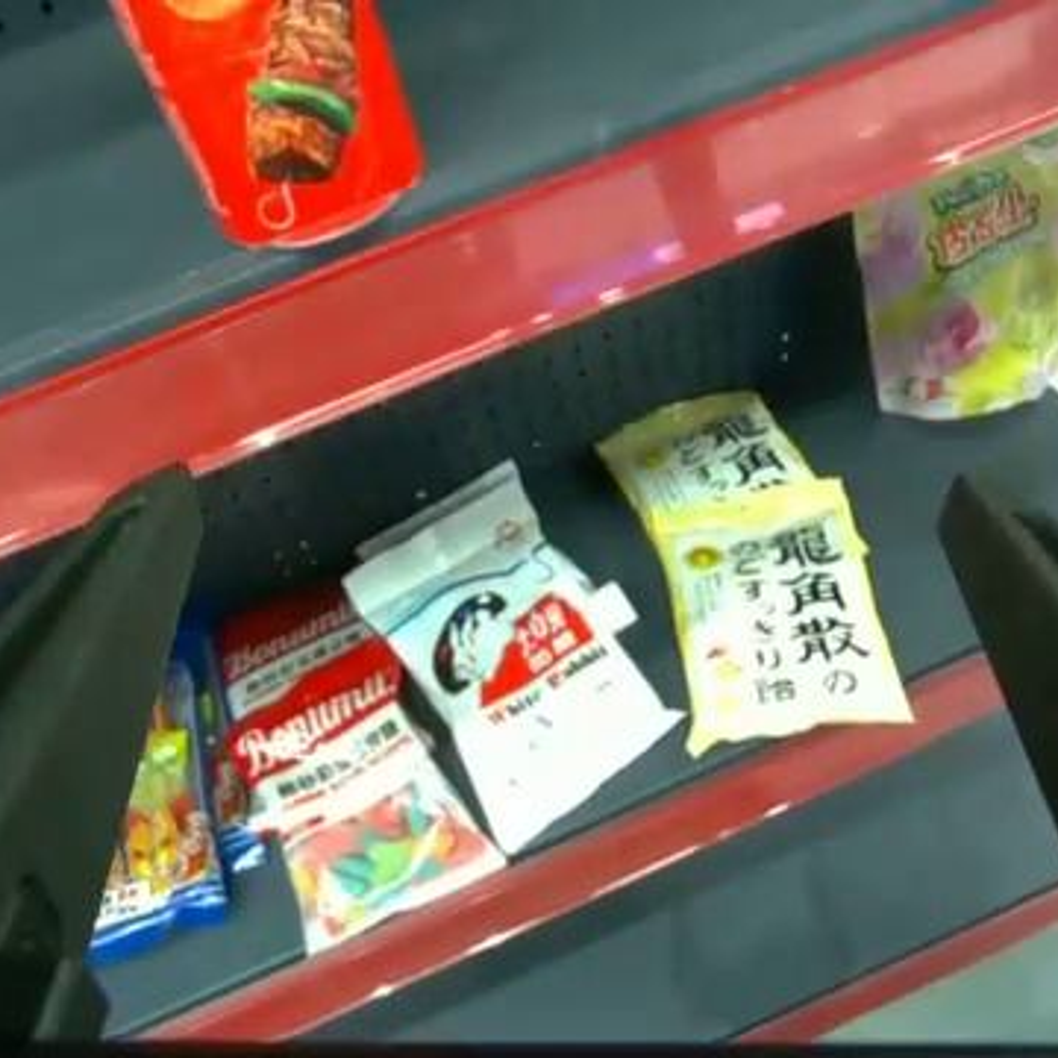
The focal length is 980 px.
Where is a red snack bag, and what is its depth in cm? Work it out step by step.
Pixel: (274, 74)
Endpoints: (180, 135), (390, 59)
Span in pixels = sqrt((390 - 180)**2 + (135 - 59)**2) = 223 px
Real span ~ 6.0 cm
Depth = focal length * real span / span in pixels = 980 * 6.0 / 223 = 26.4 cm
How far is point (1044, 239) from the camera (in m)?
0.671
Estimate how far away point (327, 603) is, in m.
0.727
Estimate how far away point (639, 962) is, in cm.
92.1
